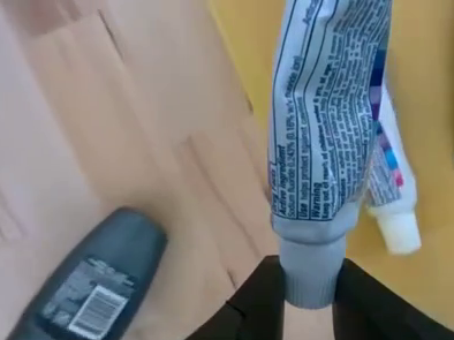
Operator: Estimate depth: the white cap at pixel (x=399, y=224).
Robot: 17.4 centimetres or so.
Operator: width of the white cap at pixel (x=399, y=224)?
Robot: Roughly 1.7 centimetres.
